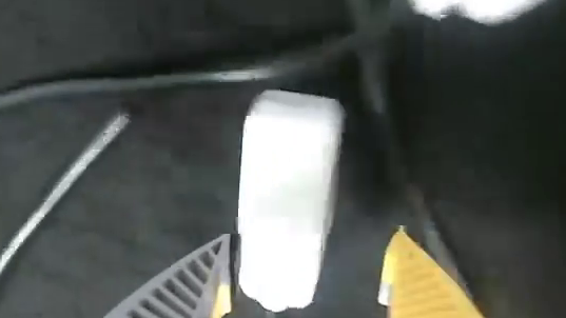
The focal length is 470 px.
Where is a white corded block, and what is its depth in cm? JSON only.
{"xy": [291, 130], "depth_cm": 11.4}
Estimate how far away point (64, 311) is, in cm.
19.0
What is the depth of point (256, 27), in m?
0.132
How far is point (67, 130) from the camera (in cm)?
16.1
